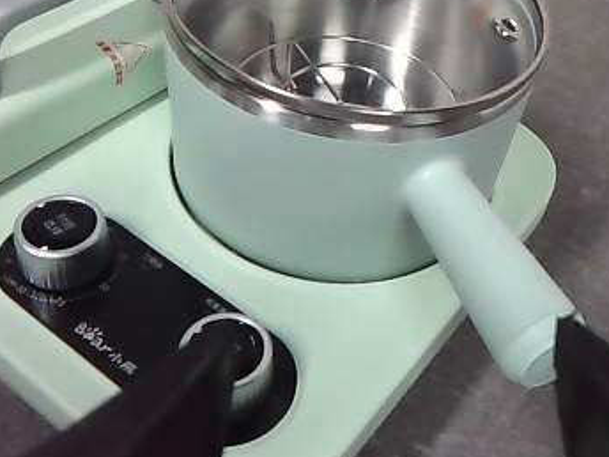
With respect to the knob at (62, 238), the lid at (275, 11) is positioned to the right in the frame.
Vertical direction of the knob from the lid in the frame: down
